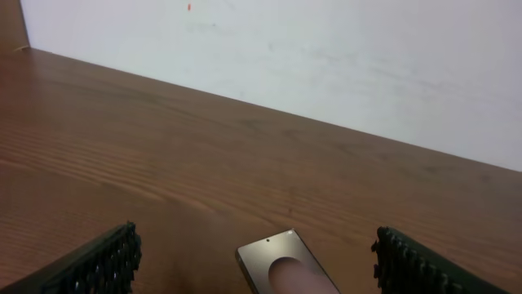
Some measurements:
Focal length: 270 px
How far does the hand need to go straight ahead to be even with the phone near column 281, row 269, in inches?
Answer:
4.4 inches.
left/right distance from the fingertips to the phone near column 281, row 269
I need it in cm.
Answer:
Right 1.9 centimeters.
